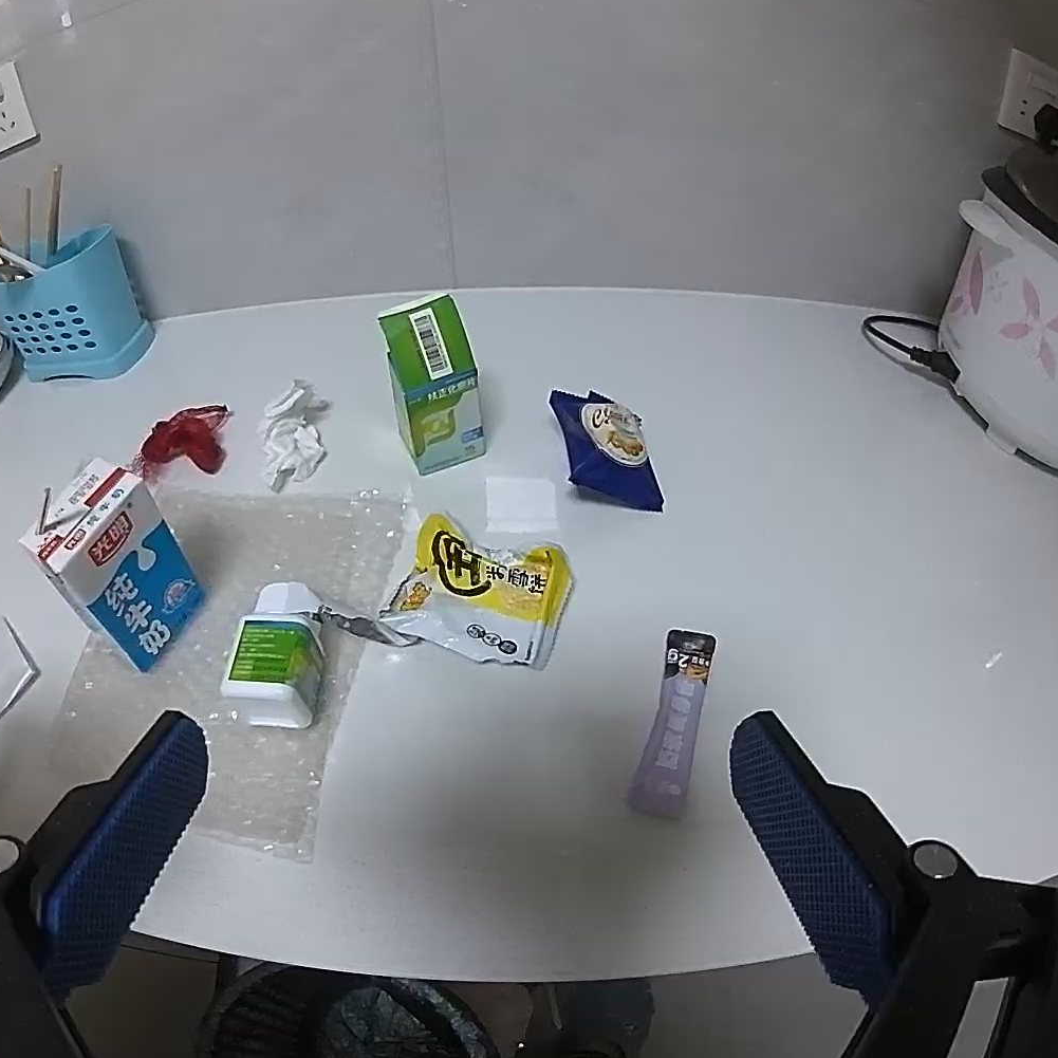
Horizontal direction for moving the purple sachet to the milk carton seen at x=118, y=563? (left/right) Left
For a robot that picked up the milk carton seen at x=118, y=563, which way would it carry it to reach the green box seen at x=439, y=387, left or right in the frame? Right
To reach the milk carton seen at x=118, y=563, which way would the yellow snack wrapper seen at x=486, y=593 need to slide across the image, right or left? Left
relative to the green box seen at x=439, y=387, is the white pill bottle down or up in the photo Down
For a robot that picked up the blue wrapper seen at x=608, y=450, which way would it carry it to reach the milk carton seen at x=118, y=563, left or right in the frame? Left
